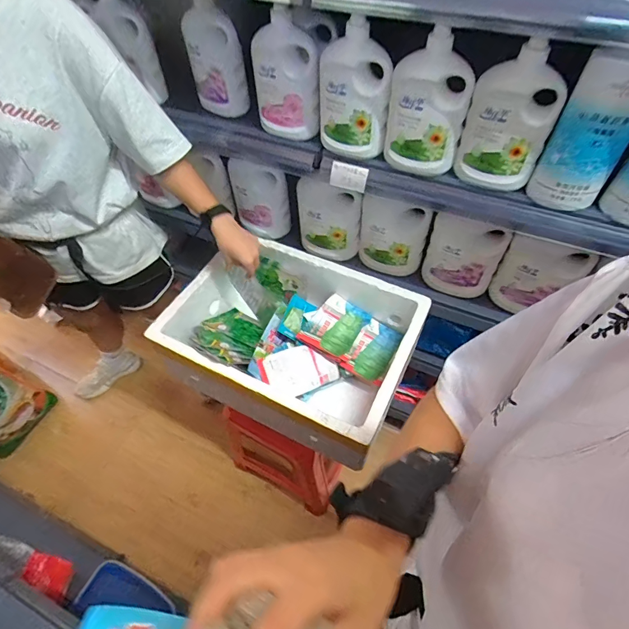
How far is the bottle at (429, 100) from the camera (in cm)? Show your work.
Endpoints: (449, 25), (407, 172)
Actual span ≈ 24.9 cm
Span in pixels = √((449 - 407)² + (172 - 25)²) = 153 px
Focal length ≈ 400 px
Distance from the camera = focal length × actual span / span in pixels = 400 × 24.9 / 153 = 65.1 cm
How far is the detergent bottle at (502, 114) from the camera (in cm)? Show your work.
Endpoints: (547, 39), (477, 186)
Actual span ≈ 25.4 cm
Span in pixels = √((547 - 477)² + (186 - 39)²) = 163 px
Distance from the camera = focal length × actual span / span in pixels = 400 × 25.4 / 163 = 62.3 cm
